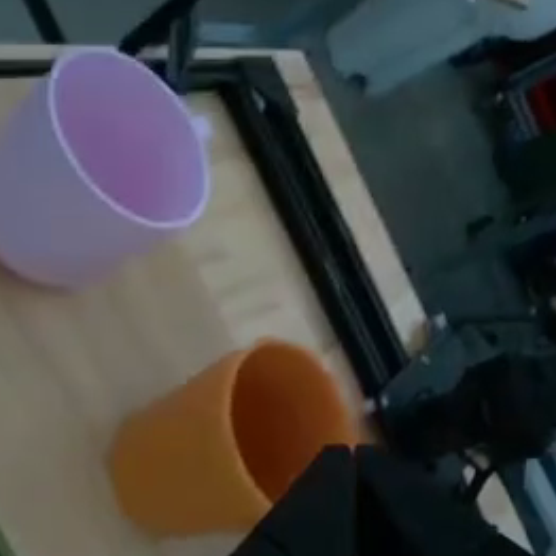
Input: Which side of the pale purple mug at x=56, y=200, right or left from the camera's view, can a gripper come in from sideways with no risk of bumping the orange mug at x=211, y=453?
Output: left
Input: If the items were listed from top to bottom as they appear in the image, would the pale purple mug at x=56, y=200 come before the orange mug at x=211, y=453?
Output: yes
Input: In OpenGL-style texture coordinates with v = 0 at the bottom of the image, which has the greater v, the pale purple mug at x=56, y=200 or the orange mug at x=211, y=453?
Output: the pale purple mug
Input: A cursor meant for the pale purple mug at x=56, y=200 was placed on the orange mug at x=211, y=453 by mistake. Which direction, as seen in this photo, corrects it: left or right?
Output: left
